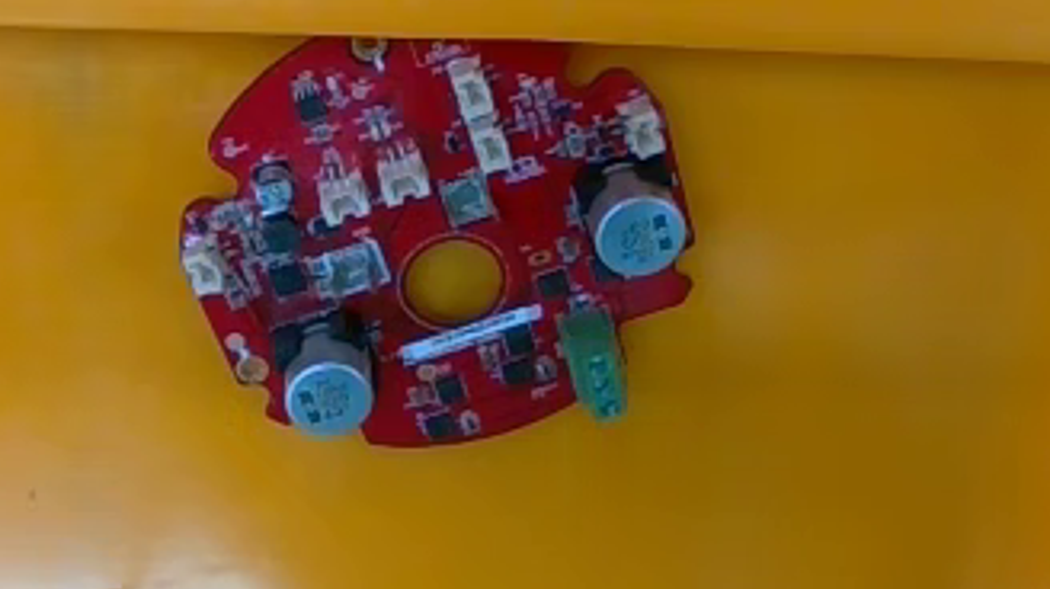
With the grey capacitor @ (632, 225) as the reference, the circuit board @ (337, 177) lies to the left in the picture.
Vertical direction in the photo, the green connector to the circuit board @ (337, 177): up.
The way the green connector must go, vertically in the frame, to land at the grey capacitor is up.
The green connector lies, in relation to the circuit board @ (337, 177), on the right side of it in the image.
